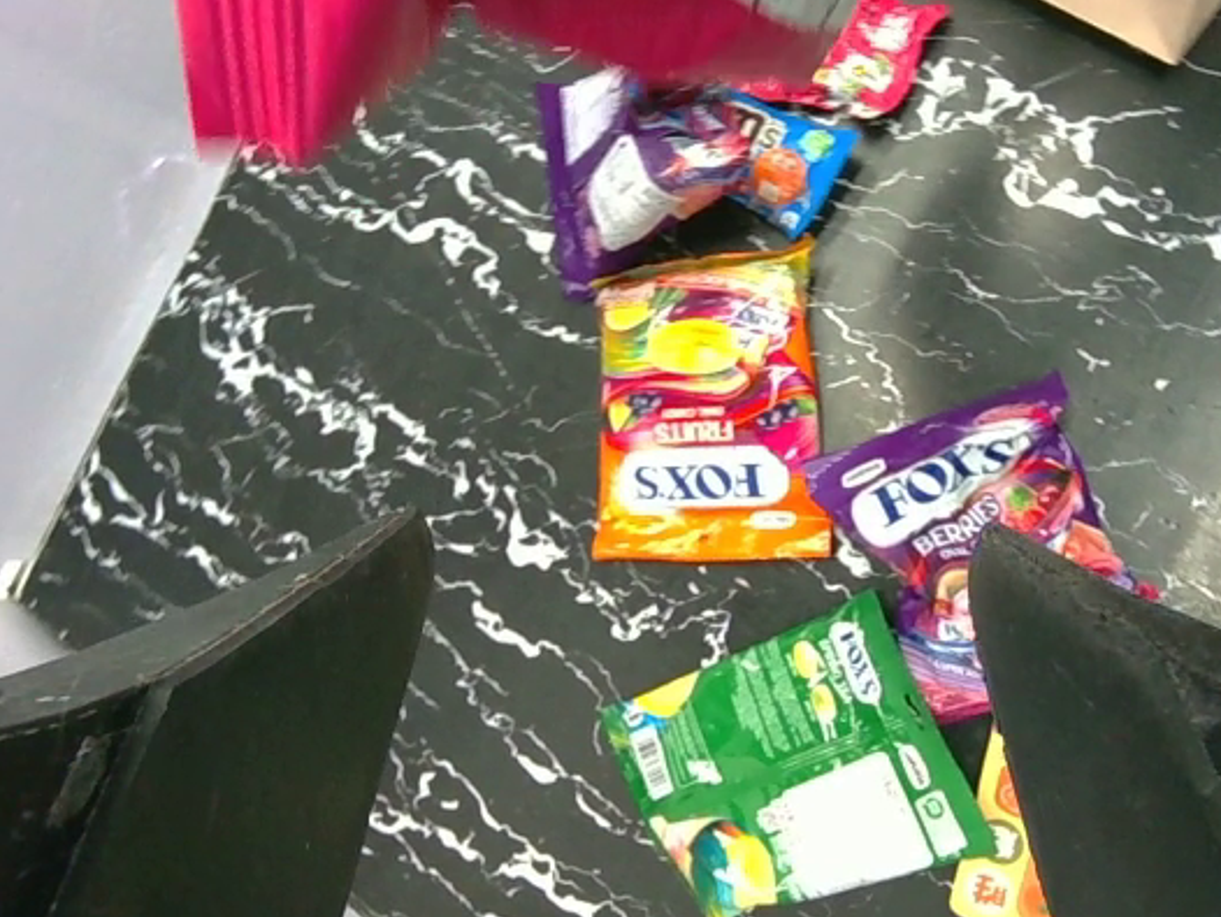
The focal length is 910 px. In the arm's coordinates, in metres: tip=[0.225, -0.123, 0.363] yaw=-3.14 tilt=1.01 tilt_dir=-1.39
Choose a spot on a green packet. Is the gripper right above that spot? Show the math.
Green packet: pixel (792, 778)
Where the gripper would land: (874, 531)
Offset right in the image ≈ -0.045 m
Offset up in the image ≈ -0.127 m
Image right, in the arm's axes = (cos(yaw), sin(yaw)) = (cos(-3.14), sin(-3.14)) = (-1.000, -0.002)
Image up, in the arm's axes = (-sin(yaw), cos(yaw)) = (0.002, -1.000)
Move = offset right * image right + offset up * image up = -0.045 * (-1.000, -0.002) + (-0.127) * (0.002, -1.000) = (0.045, 0.127) m
New position = tip + move = (0.225, -0.123) + (0.045, 0.127) = (0.270, 0.004) m
Distance to move = sqrt(0.045^2 + 0.127^2) = 0.135 m
Lined up (within 0.02 m)? 0.135 >= 0.02, so no
